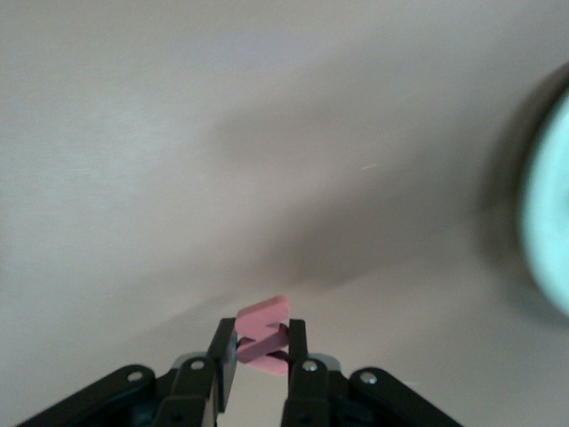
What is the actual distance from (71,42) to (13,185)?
0.290 feet

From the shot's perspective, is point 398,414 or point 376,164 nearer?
point 398,414

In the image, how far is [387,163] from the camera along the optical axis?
0.683 feet

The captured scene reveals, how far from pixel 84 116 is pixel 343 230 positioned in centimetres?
16.5

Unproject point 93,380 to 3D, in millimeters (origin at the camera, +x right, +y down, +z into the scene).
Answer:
(-131, 112, 232)

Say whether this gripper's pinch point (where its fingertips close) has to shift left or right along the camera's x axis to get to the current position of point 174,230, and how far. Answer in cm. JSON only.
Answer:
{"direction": "left", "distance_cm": 5.8}

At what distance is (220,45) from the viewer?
18.7cm

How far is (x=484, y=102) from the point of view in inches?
7.97

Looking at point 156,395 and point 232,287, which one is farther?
point 232,287

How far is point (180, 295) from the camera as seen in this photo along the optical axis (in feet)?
0.72

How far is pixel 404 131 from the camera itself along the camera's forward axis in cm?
20.4

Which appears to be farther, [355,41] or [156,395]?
[355,41]

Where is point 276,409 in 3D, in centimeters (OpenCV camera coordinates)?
(-0.8, 14.1, 24.7)

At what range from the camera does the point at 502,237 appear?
0.22 meters

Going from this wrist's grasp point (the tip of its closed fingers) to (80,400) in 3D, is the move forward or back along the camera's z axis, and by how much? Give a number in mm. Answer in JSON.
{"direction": "back", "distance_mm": 65}

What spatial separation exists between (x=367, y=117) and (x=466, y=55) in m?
0.07

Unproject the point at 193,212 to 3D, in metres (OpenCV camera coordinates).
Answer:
(-0.056, -0.002, 0.208)

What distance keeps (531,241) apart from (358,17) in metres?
0.16

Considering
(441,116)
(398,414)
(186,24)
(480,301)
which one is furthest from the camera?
(480,301)

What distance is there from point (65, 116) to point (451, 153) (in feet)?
0.74

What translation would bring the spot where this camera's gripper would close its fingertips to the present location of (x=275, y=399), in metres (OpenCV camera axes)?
(0.002, 0.073, 0.081)

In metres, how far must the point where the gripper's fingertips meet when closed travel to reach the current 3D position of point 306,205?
0.08

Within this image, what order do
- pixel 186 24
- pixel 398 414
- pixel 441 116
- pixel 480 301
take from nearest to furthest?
pixel 398 414
pixel 186 24
pixel 441 116
pixel 480 301

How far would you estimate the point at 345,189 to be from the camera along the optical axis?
0.691ft

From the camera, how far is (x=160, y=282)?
21.8 cm

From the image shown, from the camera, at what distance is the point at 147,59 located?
0.610 ft

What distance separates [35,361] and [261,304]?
18.2cm
